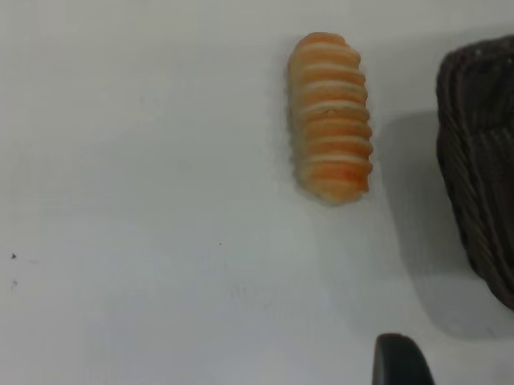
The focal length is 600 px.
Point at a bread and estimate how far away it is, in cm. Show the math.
Position in the image: (330, 117)
Edge pixels: (289, 122), (369, 114)
Span in the image = √((369 - 289)² + (122 - 114)²) = 80 px
Real span ≈ 6.5 cm
Depth = focal length · real span / span in the image = 600 · 6.5 / 80 = 48.8 cm
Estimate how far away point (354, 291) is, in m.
0.475
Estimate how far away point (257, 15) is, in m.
0.543
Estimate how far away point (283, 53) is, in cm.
53.4
